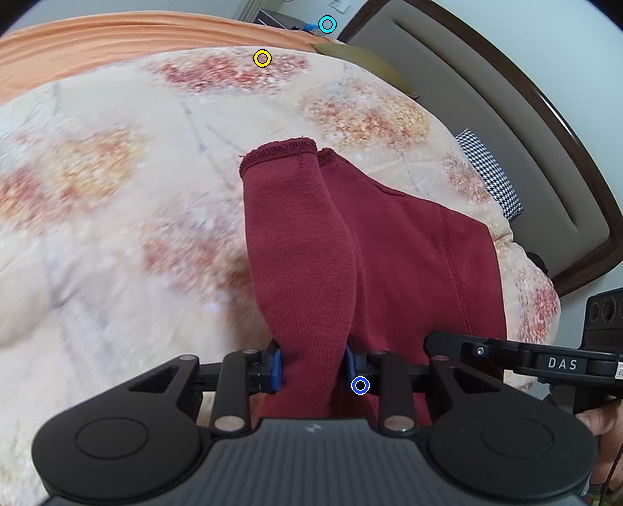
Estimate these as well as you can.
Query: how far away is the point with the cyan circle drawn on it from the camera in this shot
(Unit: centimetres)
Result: 153.3 centimetres
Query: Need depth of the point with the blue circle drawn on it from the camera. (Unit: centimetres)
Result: 10.1 centimetres
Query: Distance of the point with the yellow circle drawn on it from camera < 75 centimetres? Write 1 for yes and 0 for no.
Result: 1
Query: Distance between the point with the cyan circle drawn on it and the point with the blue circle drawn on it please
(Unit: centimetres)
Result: 231.5 centimetres
